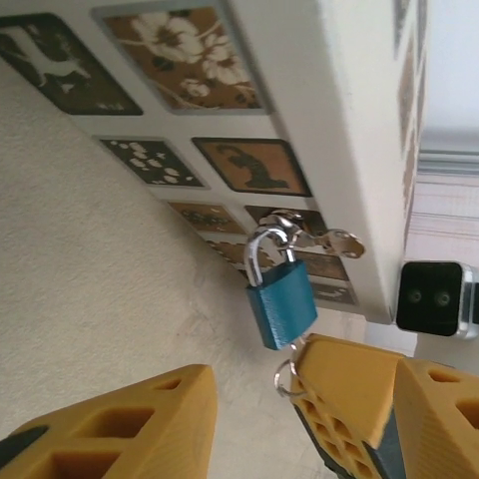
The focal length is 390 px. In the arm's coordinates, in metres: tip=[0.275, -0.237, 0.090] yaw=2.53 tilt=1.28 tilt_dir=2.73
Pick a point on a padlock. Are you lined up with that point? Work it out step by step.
Padlock: pixel (280, 293)
Spot straight below the gripper: (62, 330)
Gap right in the picture: about 0.039 m
Gap up in the picture: about 0.003 m
Picture right, in the arm's axes = (cos(yaw), sin(yaw)) = (cos(2.53), sin(2.53)) = (-0.819, 0.574)
Picture up, in the arm's axes = (-sin(yaw), cos(yaw)) = (-0.574, -0.819)
Move = gap right * picture right + gap up * picture up = 0.039 * (-0.819, 0.574) + 0.003 * (-0.574, -0.819) = (-0.034, 0.020) m
New position = tip + move = (0.275, -0.237) + (-0.034, 0.020) = (0.241, -0.217) m
Length of the move = sqrt((-0.034)^2 + 0.020^2) = 0.039 m
Lined up (within 0.02 m)? 0.039 >= 0.02, so no
